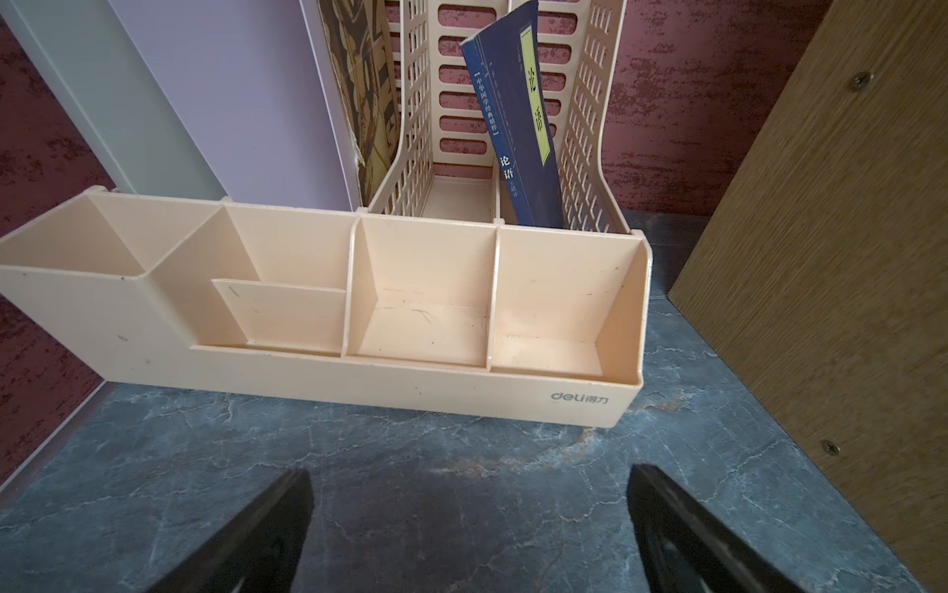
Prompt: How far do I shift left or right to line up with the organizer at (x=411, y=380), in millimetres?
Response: That's 33 mm left.

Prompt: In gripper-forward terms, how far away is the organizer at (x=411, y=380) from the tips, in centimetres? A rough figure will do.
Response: I'd say 8 cm.

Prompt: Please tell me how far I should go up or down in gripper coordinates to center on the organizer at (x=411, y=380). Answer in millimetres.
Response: Move the gripper 36 mm down.

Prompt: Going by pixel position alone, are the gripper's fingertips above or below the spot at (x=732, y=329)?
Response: The gripper's fingertips appear below the spot at (x=732, y=329) in the photo.

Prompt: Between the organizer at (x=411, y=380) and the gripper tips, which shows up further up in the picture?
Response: In the picture, the organizer at (x=411, y=380) appears further up.

